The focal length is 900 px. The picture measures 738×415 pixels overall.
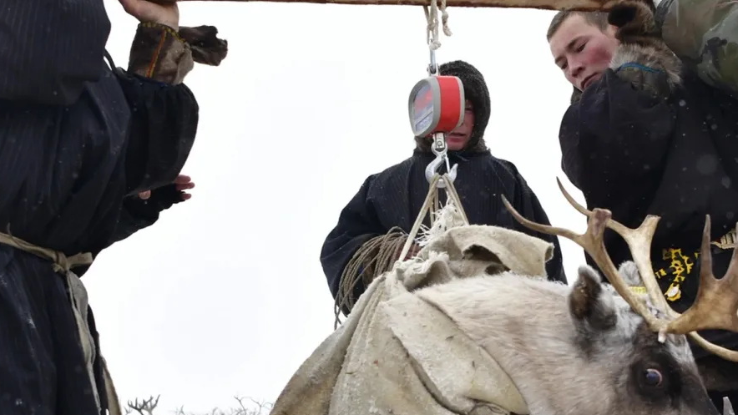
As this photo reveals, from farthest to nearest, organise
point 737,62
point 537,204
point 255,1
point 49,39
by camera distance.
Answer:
point 537,204
point 255,1
point 737,62
point 49,39

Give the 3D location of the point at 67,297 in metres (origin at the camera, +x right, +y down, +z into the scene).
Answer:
(-0.84, 0.25, 2.53)

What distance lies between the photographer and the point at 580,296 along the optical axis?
2.61 meters

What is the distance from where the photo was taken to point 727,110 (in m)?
3.11

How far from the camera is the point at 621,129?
3018 millimetres

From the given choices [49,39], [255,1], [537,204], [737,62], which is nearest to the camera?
[49,39]

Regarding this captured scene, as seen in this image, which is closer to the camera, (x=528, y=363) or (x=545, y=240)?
(x=528, y=363)

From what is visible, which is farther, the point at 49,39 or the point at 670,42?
the point at 670,42

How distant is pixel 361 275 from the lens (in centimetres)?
390

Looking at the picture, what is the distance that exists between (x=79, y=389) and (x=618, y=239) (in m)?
1.92

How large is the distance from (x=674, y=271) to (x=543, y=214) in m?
1.30

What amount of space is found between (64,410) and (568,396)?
4.53 ft

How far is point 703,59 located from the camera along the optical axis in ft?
9.37

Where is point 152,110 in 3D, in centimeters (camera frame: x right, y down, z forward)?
(-63, -27, 269)

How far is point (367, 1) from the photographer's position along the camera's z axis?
3267mm

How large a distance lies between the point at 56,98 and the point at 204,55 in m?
0.88

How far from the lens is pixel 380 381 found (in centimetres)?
235

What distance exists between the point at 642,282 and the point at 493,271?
0.48 metres

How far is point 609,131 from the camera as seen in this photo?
3.03 metres

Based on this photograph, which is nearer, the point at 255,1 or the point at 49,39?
the point at 49,39

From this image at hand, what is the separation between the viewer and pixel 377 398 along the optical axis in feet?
7.64

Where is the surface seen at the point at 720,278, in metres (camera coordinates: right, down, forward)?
(1.09, 0.22, 2.72)

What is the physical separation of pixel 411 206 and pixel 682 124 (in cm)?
156
